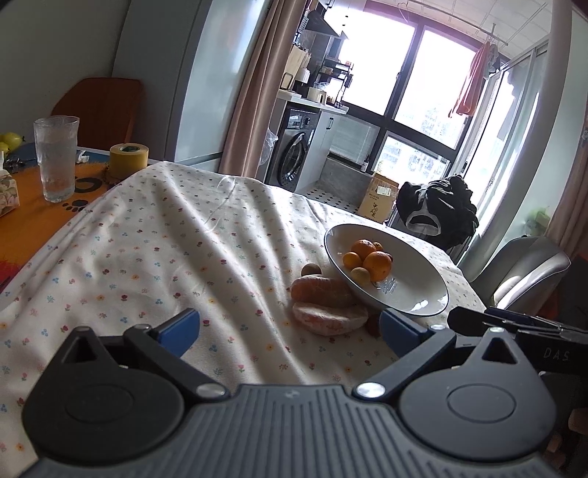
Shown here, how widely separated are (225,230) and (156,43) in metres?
0.950

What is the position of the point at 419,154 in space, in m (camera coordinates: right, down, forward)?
(1.363, -0.949, 2.528)

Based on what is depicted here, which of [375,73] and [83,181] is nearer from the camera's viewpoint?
[83,181]

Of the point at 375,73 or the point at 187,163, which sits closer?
the point at 187,163

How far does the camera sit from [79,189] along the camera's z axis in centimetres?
36.0

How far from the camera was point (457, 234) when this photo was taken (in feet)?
3.671

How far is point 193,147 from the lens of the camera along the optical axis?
1009 mm

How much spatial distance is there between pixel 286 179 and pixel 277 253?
5.777 ft

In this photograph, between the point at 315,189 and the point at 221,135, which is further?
the point at 315,189

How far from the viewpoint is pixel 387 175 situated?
272.9 cm

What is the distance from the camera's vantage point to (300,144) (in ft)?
6.441

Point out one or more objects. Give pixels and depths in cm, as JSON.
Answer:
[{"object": "white plate", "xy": [415, 294], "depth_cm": 38.6}, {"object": "yellow tape roll", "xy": [129, 160], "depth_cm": 41.8}, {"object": "brown fruit", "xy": [311, 270], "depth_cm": 33.5}]

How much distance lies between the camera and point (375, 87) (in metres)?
2.440

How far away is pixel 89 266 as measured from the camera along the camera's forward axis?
0.783 ft

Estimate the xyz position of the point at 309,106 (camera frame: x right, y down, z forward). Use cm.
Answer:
(14.0, -100.2, 179.5)

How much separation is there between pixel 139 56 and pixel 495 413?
4.253 feet

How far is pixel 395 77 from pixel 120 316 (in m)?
3.018

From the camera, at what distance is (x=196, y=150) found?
1.034 metres
